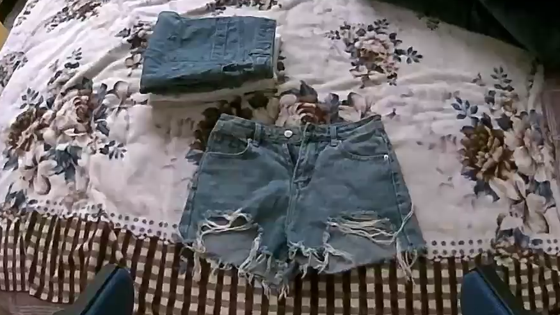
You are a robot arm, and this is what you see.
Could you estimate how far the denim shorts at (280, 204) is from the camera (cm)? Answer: About 80.4 centimeters
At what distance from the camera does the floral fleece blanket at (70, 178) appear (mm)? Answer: About 864 millimeters
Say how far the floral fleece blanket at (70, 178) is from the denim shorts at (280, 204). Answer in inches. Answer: About 20.8 inches
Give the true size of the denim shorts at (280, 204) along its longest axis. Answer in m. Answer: About 0.475 meters
